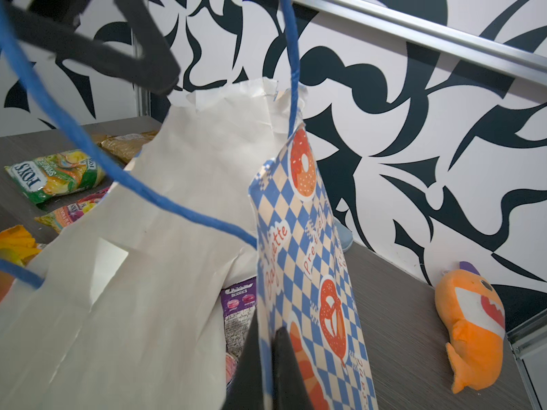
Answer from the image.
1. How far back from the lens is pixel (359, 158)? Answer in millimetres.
540
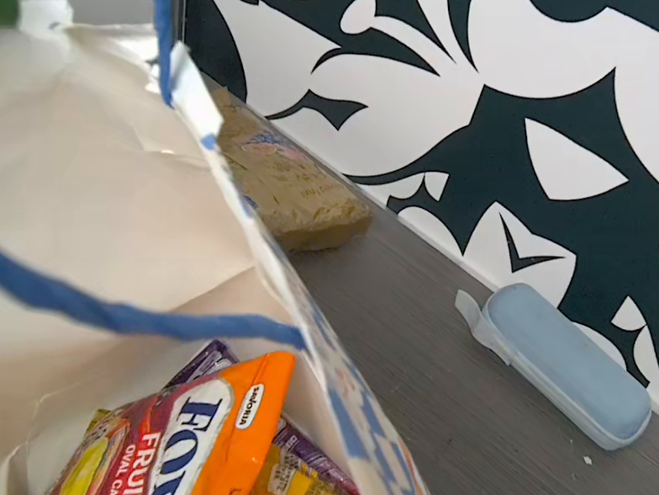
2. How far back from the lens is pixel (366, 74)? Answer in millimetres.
693
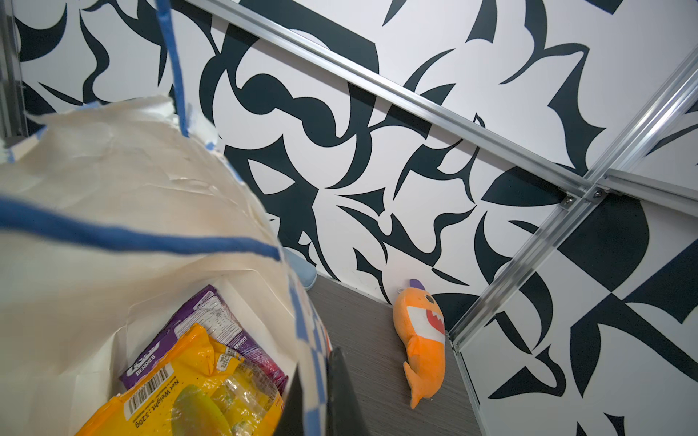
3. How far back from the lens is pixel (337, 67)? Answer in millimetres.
442
